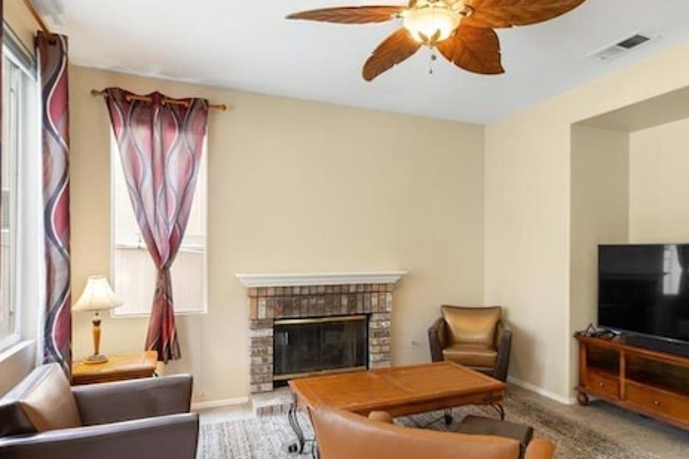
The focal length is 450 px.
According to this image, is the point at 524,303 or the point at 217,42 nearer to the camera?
the point at 217,42

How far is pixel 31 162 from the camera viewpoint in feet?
10.3

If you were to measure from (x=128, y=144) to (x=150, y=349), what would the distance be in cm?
167

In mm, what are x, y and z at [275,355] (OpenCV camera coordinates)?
(-636, 1190, 4173)

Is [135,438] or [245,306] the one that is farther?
[245,306]

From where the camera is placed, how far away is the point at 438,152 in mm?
4978

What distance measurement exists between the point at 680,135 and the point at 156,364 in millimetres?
4683

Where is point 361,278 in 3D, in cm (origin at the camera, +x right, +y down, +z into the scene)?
(18, 49, 435)

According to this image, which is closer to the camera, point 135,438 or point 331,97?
point 135,438

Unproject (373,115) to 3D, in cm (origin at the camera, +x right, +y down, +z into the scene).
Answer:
(32, -117, 472)

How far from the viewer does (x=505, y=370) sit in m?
3.90

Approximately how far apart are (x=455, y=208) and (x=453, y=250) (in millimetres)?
473

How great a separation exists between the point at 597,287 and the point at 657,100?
5.38 feet

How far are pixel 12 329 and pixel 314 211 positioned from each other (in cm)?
247

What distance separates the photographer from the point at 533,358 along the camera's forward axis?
431 centimetres

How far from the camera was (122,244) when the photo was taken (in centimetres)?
391

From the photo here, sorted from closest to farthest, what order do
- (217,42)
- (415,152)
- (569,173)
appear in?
(217,42) → (569,173) → (415,152)

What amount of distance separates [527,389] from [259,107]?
3.83 meters

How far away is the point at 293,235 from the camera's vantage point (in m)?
4.36

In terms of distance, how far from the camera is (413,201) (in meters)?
4.84

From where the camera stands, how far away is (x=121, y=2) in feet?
9.53

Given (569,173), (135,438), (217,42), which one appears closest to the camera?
(135,438)

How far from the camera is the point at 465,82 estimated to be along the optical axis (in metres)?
3.94
